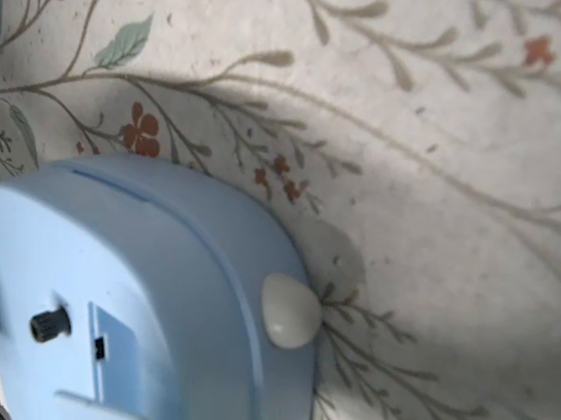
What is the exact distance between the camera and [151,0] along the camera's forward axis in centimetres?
12.9

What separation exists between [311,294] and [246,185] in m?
0.031

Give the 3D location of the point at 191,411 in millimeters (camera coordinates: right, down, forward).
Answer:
(-16, 34, 90)

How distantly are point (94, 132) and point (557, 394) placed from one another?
133 millimetres

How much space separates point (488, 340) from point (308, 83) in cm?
5.4

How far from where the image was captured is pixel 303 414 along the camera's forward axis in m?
0.116

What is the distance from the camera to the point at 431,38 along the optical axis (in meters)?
0.090

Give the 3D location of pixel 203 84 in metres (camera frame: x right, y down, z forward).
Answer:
(-0.019, -0.027, 0.124)

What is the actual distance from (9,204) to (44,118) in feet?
0.224

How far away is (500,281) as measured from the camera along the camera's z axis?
9.1cm

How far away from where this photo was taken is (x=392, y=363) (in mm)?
107

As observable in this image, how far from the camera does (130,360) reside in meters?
0.097

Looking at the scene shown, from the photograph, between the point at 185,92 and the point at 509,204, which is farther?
the point at 185,92

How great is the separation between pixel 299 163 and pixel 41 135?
0.114 meters

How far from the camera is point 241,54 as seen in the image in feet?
0.378

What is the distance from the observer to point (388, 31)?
0.310 ft

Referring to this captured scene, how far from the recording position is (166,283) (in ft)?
0.304

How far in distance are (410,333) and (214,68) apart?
0.068 m

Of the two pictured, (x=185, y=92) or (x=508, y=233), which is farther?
(x=185, y=92)

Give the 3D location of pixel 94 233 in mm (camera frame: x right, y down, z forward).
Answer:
(-36, 4, 97)

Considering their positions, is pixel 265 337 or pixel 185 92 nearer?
pixel 265 337
